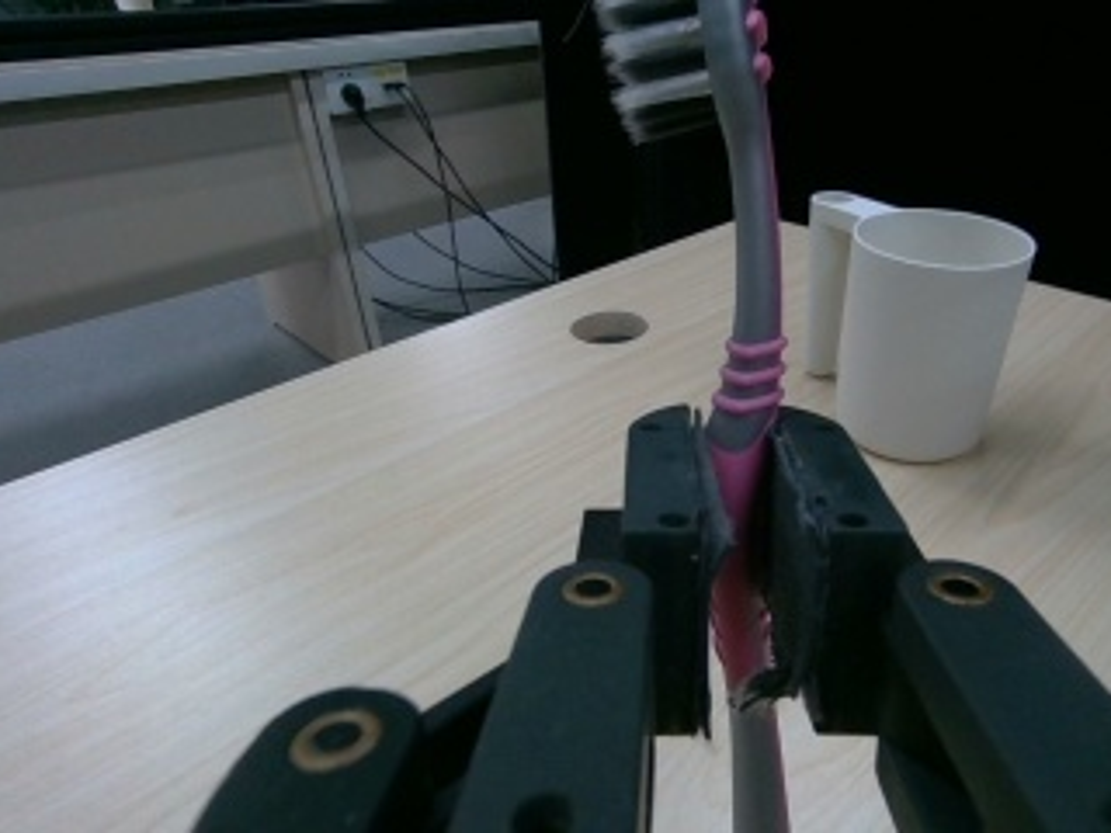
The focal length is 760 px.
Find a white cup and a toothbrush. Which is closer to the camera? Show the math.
White cup: pixel (918, 268), depth ≈ 29.4 cm
Toothbrush: pixel (682, 46), depth ≈ 8.4 cm
Comparison: 8.4 < 29.4
Closer to the camera: toothbrush
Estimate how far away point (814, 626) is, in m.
0.077
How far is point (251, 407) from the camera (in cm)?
39.8
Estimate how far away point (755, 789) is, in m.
0.094
